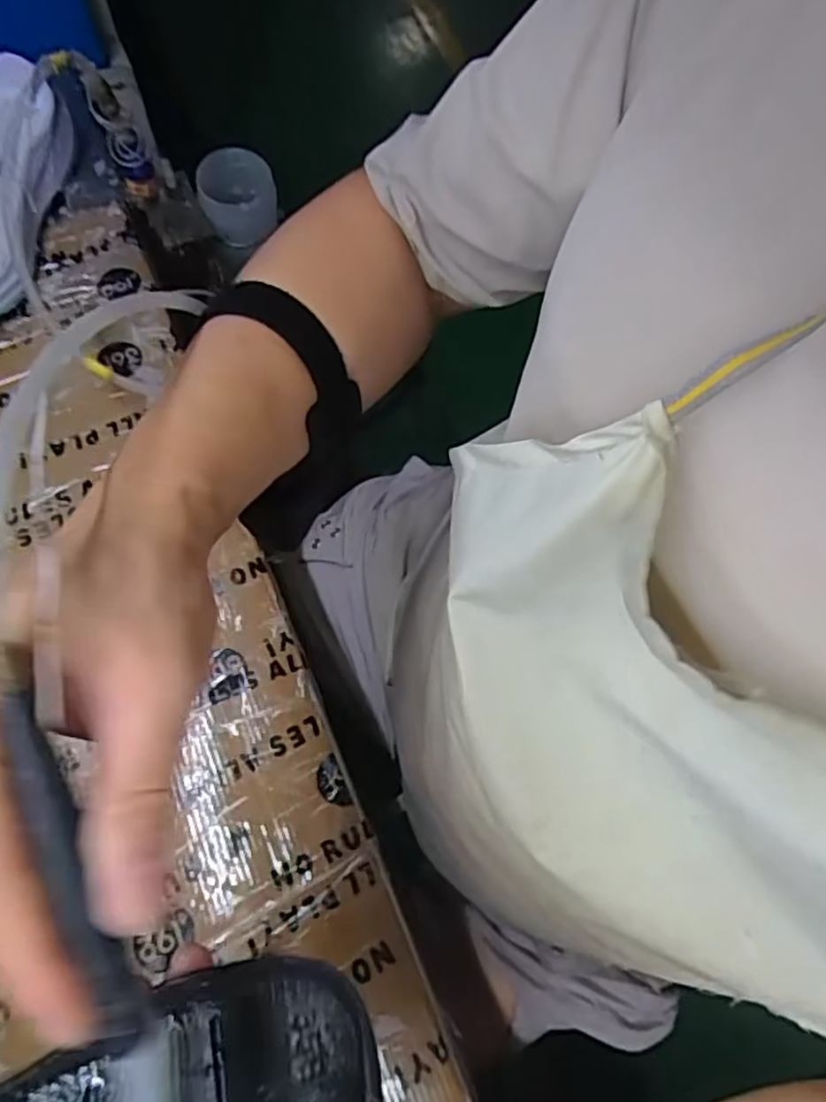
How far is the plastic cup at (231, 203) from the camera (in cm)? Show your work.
Endpoints: (236, 147), (236, 247)
Real size ≈ 10.4 cm
Apparent size = 247 - 147 = 100 px
Focal length ≈ 690 px
Distance = focal length × real size / apparent size = 690 × 10.4 / 100 = 71.8 cm
